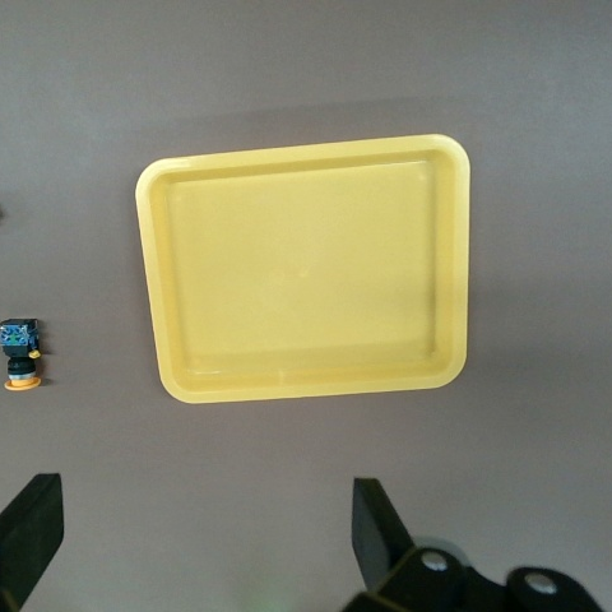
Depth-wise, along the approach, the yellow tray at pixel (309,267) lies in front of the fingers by 38.2 cm.
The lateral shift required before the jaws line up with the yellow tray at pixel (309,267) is 8.4 cm right.
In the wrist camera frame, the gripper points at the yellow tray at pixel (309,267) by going up.
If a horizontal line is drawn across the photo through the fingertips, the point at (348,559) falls below it.
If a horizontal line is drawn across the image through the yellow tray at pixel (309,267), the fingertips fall below it.
